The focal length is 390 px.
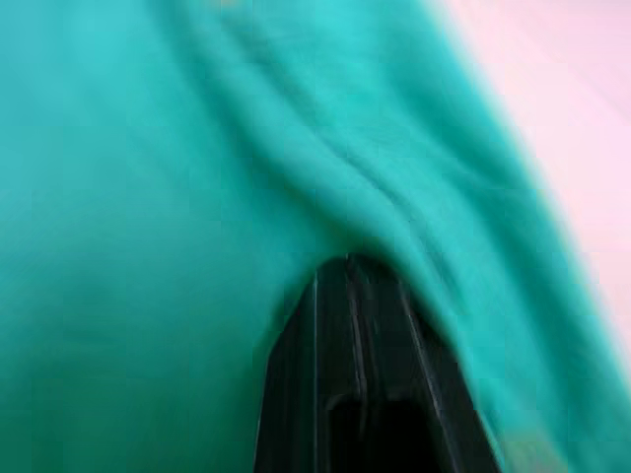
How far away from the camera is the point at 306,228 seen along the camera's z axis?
0.283 ft

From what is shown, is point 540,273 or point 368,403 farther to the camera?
point 540,273

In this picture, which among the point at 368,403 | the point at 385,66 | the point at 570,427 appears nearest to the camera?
the point at 368,403

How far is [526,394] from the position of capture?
81 millimetres

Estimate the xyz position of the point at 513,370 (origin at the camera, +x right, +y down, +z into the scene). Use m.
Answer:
(0.043, 0.029, 0.083)

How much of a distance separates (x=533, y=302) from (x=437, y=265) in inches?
1.04

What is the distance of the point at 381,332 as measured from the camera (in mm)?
63

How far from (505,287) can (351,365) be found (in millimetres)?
48

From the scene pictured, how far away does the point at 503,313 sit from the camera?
8.5 centimetres

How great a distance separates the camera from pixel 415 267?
0.075 m

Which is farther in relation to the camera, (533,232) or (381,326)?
(533,232)

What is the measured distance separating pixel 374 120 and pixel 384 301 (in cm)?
5.2

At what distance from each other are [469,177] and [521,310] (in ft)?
0.112

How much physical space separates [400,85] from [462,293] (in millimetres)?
60

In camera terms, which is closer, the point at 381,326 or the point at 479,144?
the point at 381,326

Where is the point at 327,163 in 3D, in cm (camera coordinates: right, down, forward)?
(0.3, -1.6, 8.8)

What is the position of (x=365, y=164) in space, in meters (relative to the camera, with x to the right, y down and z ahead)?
(0.011, -0.016, 0.090)

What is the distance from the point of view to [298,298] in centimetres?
8.3

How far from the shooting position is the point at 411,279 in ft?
0.239

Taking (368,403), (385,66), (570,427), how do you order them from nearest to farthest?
(368,403), (570,427), (385,66)

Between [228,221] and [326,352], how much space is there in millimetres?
43

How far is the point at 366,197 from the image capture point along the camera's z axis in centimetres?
8.4

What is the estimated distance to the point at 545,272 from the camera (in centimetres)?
8.7
